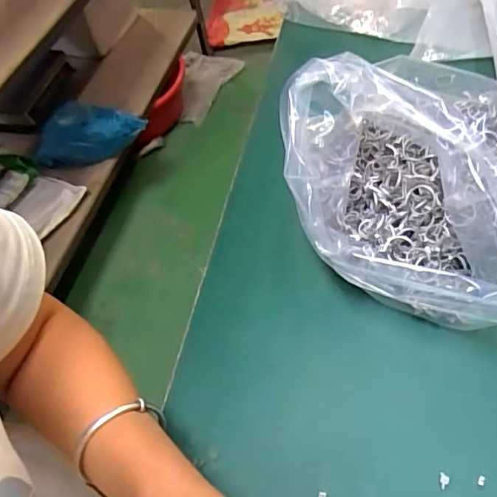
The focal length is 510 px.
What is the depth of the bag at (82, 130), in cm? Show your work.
Edges: (40, 130), (143, 129)
Actual span ≈ 28.1 cm
Span in the image = √((143 - 40)² + (130 - 129)²) = 103 px
Depth = focal length · actual span / span in the image = 510 · 28.1 / 103 = 139.1 cm
